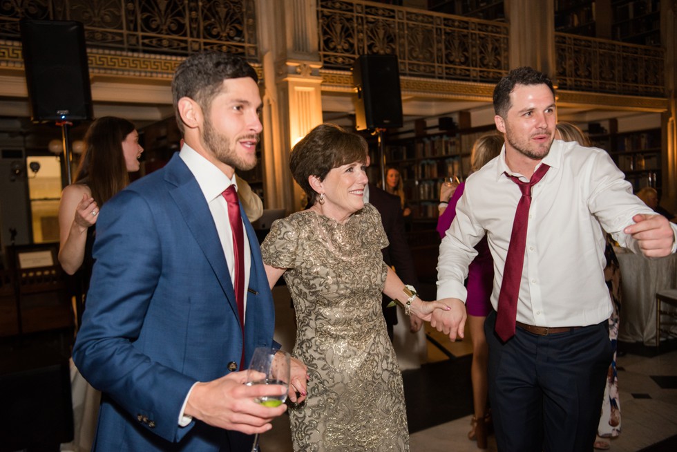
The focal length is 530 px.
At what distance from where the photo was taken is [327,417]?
2010 mm

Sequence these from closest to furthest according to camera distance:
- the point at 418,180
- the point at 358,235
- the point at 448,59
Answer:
1. the point at 358,235
2. the point at 448,59
3. the point at 418,180

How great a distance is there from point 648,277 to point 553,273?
3974 millimetres

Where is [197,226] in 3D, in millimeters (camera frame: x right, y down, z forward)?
(-327, 1, 1226)

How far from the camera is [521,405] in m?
1.98

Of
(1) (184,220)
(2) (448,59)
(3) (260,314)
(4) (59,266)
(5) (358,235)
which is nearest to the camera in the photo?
(1) (184,220)

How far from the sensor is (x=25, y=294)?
22.2 feet

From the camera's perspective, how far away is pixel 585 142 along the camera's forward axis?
9.52 ft

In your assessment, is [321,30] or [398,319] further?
[321,30]

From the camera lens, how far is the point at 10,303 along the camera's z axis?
21.8 feet

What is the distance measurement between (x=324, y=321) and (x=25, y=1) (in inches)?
229

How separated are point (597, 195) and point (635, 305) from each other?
4.13m

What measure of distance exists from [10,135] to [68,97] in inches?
305

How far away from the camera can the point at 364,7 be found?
8.02 metres

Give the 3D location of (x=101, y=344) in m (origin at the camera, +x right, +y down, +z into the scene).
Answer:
(-0.48, 0.24, 1.08)

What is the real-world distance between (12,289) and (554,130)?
6.93 metres

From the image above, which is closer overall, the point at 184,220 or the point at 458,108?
the point at 184,220

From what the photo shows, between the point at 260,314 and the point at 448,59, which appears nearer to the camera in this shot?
the point at 260,314

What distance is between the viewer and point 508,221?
6.62ft

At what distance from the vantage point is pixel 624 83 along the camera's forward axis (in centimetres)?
1083

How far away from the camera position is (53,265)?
6934mm

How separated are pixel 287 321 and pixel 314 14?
15.5ft

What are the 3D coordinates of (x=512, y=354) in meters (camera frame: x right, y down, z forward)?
(0.66, 0.48, 2.00)
